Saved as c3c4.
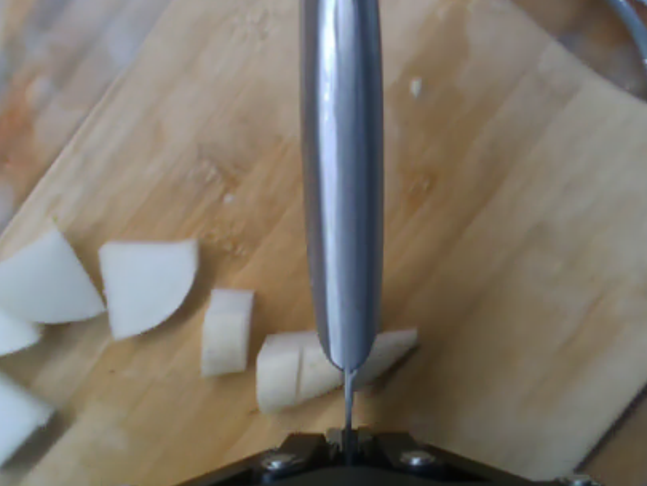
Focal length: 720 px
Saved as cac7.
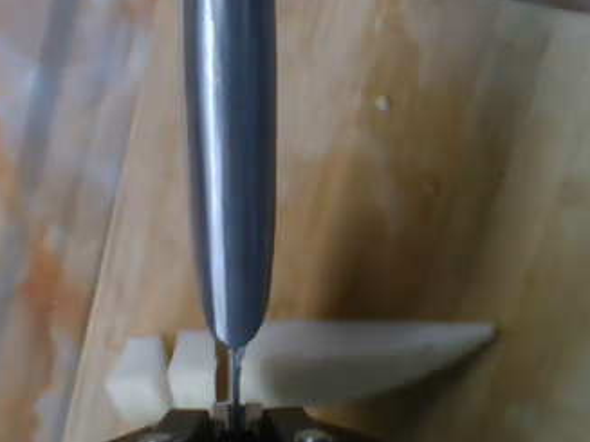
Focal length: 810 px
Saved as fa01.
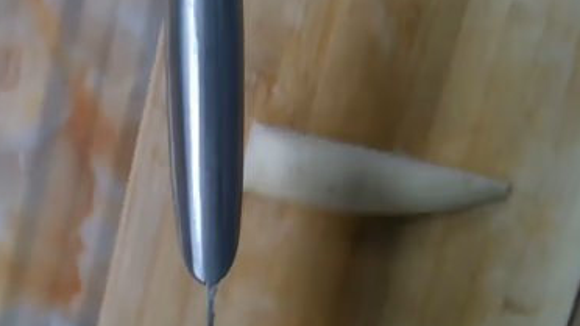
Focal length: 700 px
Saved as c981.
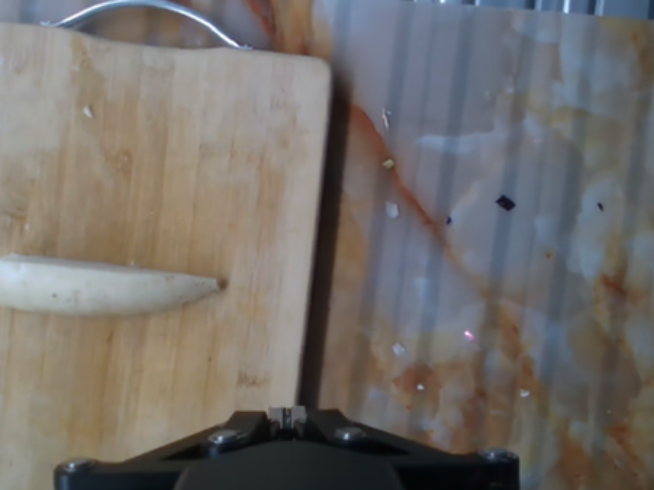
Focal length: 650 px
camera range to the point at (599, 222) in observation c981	44 centimetres.
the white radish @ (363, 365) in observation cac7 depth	30 centimetres.
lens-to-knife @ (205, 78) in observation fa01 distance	14 centimetres.
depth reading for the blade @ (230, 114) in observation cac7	15 centimetres.
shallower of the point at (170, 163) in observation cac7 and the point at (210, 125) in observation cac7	The point at (210, 125) in observation cac7.
